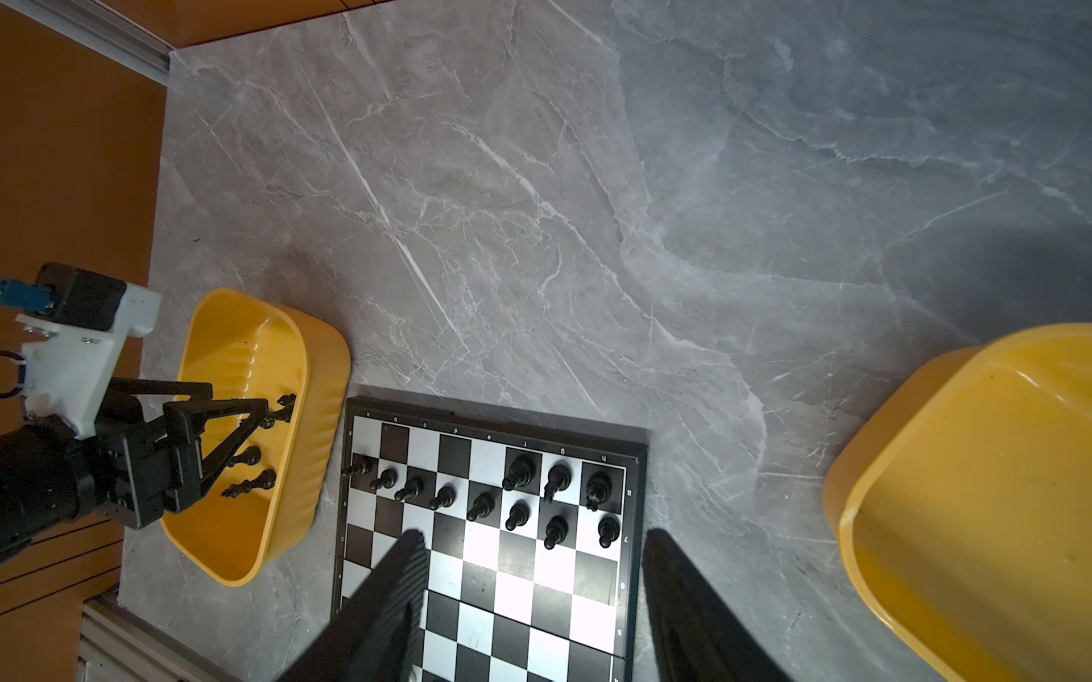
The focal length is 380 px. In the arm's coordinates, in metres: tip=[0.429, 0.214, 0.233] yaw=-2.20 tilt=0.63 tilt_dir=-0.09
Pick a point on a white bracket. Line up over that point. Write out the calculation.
White bracket: pixel (77, 354)
Going straight down, the gripper lands at: (629, 416)
Error right in the picture ≈ -0.290 m
Error up in the picture ≈ 0.046 m
Picture right, in the arm's axes = (cos(yaw), sin(yaw)) = (cos(-2.20), sin(-2.20)) = (-0.589, -0.808)
Picture up, in the arm's axes = (-sin(yaw), cos(yaw)) = (0.808, -0.589)
Move = error right × picture right + error up × picture up = -0.290 × (-0.589, -0.808) + 0.046 × (0.808, -0.589) = (0.208, 0.207) m
Target = tip + move = (0.429, 0.214) + (0.208, 0.207) = (0.637, 0.421) m
Distance to move = √(0.208² + 0.207²) = 0.293 m
Lined up before the move (within 0.02 m)? 0.293 ≥ 0.02, so no
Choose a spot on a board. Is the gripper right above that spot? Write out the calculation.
Board: pixel (491, 595)
Going straight down, the gripper lands at: (629, 416)
Error right in the picture ≈ -0.111 m
Error up in the picture ≈ -0.139 m
Picture right, in the arm's axes = (cos(yaw), sin(yaw)) = (cos(-2.20), sin(-2.20)) = (-0.589, -0.808)
Picture up, in the arm's axes = (-sin(yaw), cos(yaw)) = (0.808, -0.589)
Move = error right × picture right + error up × picture up = -0.111 × (-0.589, -0.808) + (-0.139) × (0.808, -0.589) = (-0.047, 0.172) m
Target = tip + move = (0.429, 0.214) + (-0.047, 0.172) = (0.382, 0.386) m
Distance to move = √((-0.047)² + 0.172²) = 0.178 m
Lined up (within 0.02 m)? 0.178 ≥ 0.02, so no
